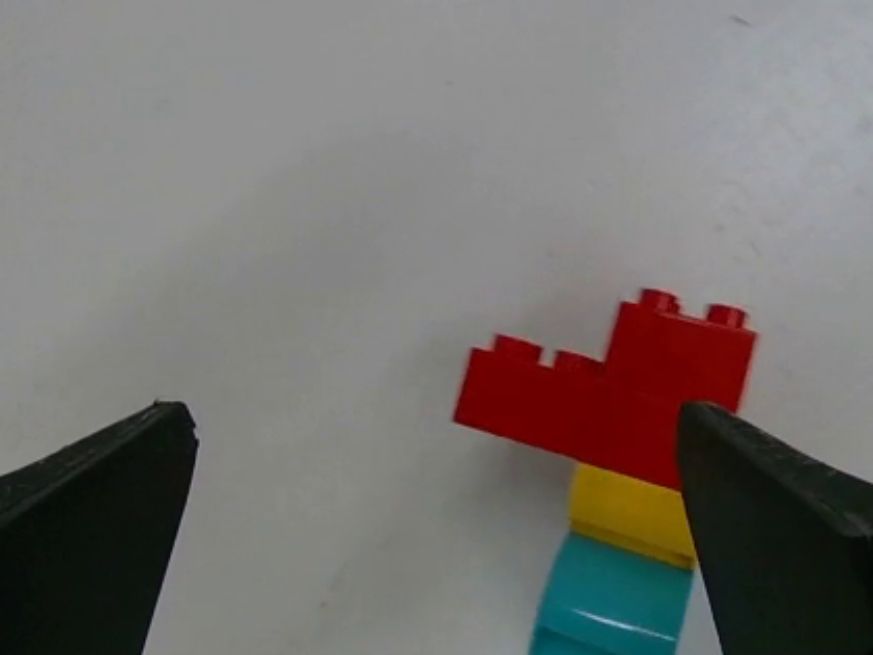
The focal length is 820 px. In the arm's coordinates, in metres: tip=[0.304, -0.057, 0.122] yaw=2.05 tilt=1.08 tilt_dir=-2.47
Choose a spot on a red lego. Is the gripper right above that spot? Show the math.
Red lego: at (593, 412)
Where the gripper would land: (498, 428)
Offset right in the image ≈ 0.022 m
Offset up in the image ≈ 0.004 m
Image right, in the arm's axes = (cos(yaw), sin(yaw)) = (cos(2.05), sin(2.05)) = (-0.461, 0.887)
Image up, in the arm's axes = (-sin(yaw), cos(yaw)) = (-0.887, -0.461)
Move = offset right * image right + offset up * image up = 0.022 * (-0.461, 0.887) + 0.004 * (-0.887, -0.461) = (-0.014, 0.018) m
New position = tip + move = (0.304, -0.057) + (-0.014, 0.018) = (0.290, -0.039) m
Distance to move = sqrt((-0.014)^2 + 0.018^2) = 0.023 m
Lined up (within 0.02 m)? 0.023 >= 0.02, so no
